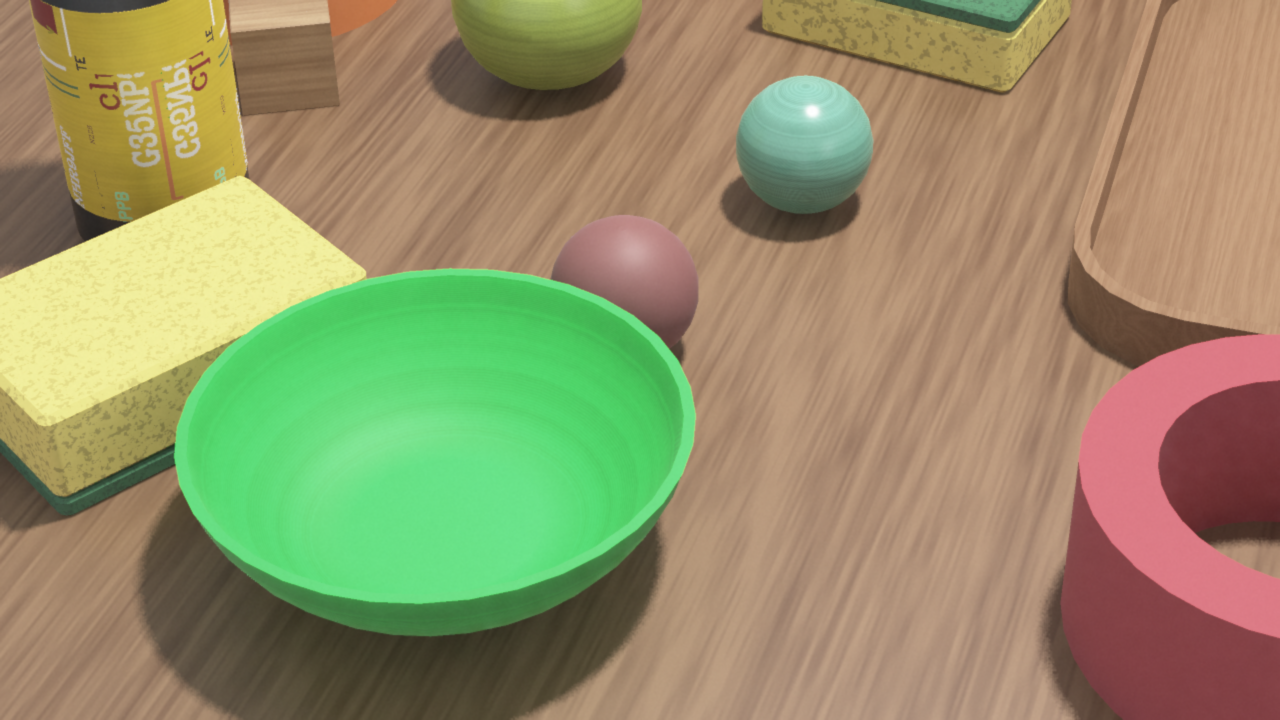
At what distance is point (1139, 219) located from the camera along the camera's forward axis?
2.356 ft

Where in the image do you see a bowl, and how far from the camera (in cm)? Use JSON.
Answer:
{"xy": [436, 448], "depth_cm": 63.8}

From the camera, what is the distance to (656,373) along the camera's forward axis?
2.013 feet

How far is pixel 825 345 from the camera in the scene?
2.220ft

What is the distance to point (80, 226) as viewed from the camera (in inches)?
28.51

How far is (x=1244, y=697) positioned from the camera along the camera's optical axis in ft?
1.730

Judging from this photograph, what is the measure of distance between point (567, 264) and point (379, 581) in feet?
0.363

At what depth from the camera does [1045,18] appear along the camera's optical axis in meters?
0.794

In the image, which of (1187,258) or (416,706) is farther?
(1187,258)

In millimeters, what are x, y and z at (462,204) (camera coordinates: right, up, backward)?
(-57, 50, -738)

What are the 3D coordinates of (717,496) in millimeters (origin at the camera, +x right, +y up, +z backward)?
(21, -37, -626)

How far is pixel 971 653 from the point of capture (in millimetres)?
578

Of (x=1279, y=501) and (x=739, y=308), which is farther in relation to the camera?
(x=739, y=308)

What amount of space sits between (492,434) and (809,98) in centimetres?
15.0

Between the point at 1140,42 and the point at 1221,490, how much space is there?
216 millimetres

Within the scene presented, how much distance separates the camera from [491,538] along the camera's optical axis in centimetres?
60.9

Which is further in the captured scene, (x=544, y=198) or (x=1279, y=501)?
(x=544, y=198)

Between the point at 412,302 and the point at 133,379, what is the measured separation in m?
0.079
